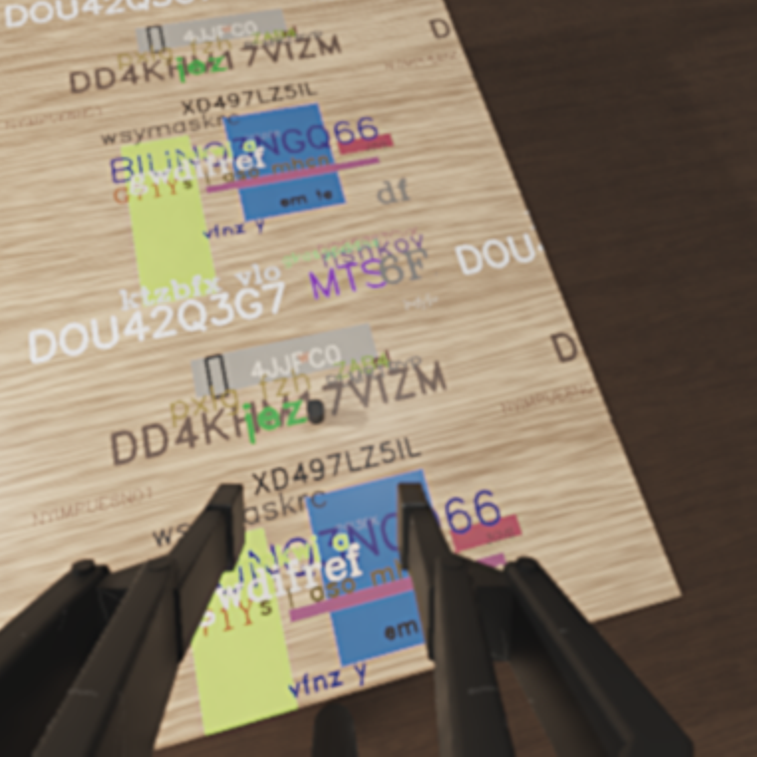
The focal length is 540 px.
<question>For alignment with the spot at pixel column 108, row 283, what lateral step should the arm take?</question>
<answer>21.6 centimeters left</answer>
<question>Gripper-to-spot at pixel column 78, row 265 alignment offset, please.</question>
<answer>24.6 centimeters left, 8.3 centimeters up</answer>
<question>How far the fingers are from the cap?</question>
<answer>28.0 centimeters</answer>
